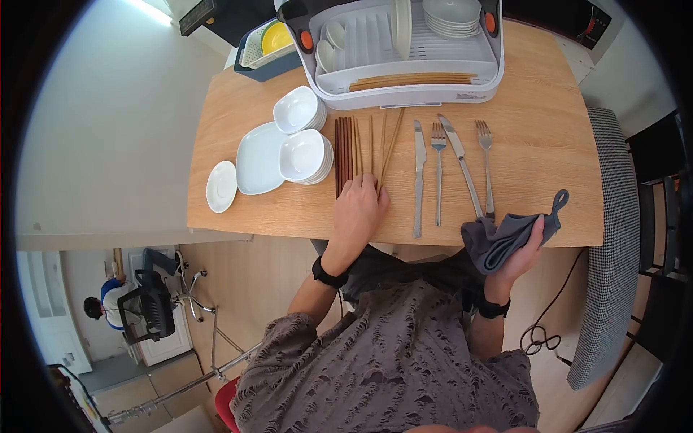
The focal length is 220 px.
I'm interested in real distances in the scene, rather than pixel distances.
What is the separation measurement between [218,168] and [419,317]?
61.7cm

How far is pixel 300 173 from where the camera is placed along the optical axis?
1.333 feet

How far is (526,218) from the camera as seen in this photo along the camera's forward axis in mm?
252

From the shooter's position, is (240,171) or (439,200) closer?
(439,200)

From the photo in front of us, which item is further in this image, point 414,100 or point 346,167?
point 346,167

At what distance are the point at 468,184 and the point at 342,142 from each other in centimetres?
26.3

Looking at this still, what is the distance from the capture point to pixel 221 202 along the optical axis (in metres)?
0.534

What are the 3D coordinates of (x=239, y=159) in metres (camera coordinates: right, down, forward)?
(-0.299, -0.157, 0.502)

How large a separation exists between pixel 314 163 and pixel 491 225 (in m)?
0.330

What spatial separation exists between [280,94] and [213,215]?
1.326 ft

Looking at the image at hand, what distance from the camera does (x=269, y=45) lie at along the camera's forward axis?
1.441 ft

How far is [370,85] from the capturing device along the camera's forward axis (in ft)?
1.251

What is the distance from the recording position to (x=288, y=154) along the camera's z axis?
41.7cm

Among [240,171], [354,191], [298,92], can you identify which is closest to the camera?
[354,191]

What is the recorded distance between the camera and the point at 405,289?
454 millimetres

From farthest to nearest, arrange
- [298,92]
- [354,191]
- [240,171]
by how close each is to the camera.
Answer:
[240,171]
[298,92]
[354,191]

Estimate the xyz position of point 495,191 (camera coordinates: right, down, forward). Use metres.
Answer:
(0.260, -0.053, 0.349)

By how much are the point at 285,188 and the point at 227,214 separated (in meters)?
0.213

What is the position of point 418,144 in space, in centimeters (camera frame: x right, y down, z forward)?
(12.2, -14.6, 39.5)

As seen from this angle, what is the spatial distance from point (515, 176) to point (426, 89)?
233mm

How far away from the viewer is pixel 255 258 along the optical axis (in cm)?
154.7

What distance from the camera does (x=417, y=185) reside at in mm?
392

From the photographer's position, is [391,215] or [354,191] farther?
[391,215]
